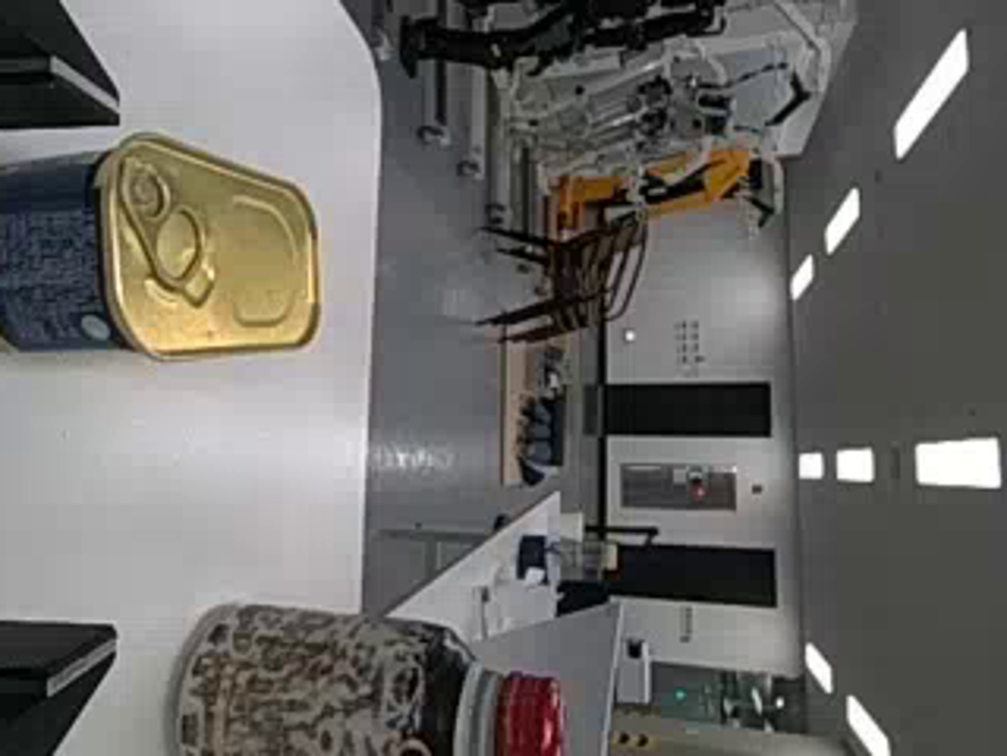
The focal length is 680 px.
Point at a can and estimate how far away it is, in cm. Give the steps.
Location: (143, 244)
Edges: (141, 137), (141, 351)
Size in pixels = 351 - 137 = 214 px
Real size: about 5.1 cm
Depth = focal length * real size / size in pixels = 680 * 5.1 / 214 = 16.2 cm
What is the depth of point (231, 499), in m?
0.281
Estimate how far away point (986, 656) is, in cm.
388.7
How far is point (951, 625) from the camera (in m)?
4.338
